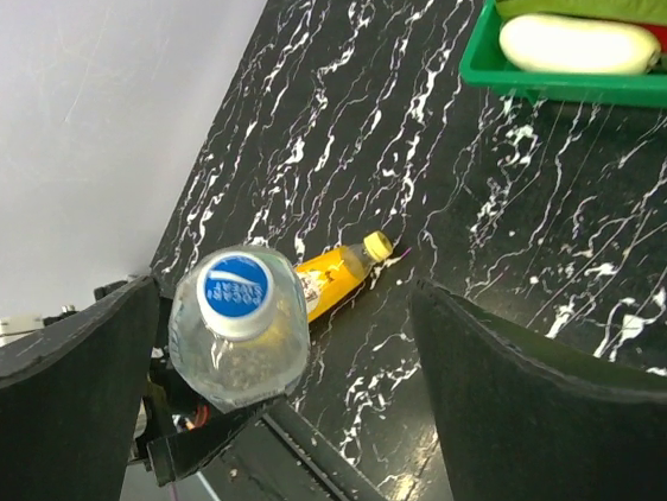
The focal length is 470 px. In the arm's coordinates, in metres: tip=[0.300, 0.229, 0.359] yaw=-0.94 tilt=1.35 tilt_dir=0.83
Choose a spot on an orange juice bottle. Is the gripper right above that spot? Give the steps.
Orange juice bottle: at (336, 272)
Going straight down, the gripper lands at: (562, 371)
Offset right in the picture ~ -0.189 m
Offset up in the picture ~ 0.114 m
Picture right, in the arm's axes = (cos(yaw), sin(yaw)) = (cos(-0.94), sin(-0.94)) = (0.590, -0.808)
Picture up, in the arm's axes = (-sin(yaw), cos(yaw)) = (0.808, 0.590)
Move = offset right * picture right + offset up * picture up = -0.189 * (0.590, -0.808) + 0.114 * (0.808, 0.590) = (-0.019, 0.220) m
Goal = tip + move = (0.300, 0.229) + (-0.019, 0.220) = (0.281, 0.449) m
Length of the move = sqrt((-0.019)**2 + 0.220**2) = 0.221 m
Lined up (within 0.02 m)? 0.221 >= 0.02, so no
